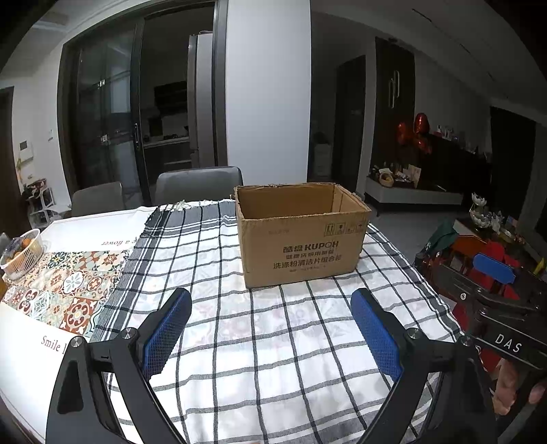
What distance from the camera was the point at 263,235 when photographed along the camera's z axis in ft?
1.072

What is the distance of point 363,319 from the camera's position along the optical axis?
0.095 m

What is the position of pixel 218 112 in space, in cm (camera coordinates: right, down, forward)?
(-35.9, -81.9, 124.2)

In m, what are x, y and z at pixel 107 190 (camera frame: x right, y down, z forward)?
(-0.723, -0.186, 0.711)

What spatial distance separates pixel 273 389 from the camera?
8.77 inches

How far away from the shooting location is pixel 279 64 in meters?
1.100

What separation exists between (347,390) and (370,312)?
22.5 centimetres

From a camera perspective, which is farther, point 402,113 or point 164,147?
point 164,147

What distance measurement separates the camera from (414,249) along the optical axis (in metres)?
1.709

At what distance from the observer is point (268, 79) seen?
3.784ft

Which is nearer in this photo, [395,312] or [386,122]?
[395,312]

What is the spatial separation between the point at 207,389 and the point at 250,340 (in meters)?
0.104

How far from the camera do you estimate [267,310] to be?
346 millimetres

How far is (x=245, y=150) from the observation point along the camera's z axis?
1.406 meters

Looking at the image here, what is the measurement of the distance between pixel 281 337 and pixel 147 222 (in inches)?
22.70

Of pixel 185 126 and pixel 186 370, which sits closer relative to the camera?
pixel 186 370

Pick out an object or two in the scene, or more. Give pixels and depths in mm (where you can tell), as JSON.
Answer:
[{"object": "open brown cardboard box", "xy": [301, 246], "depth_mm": 354}, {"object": "patterned mat", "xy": [62, 290]}, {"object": "black-and-white checked cloth", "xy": [260, 342], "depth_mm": 292}]

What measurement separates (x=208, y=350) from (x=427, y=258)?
2.149ft
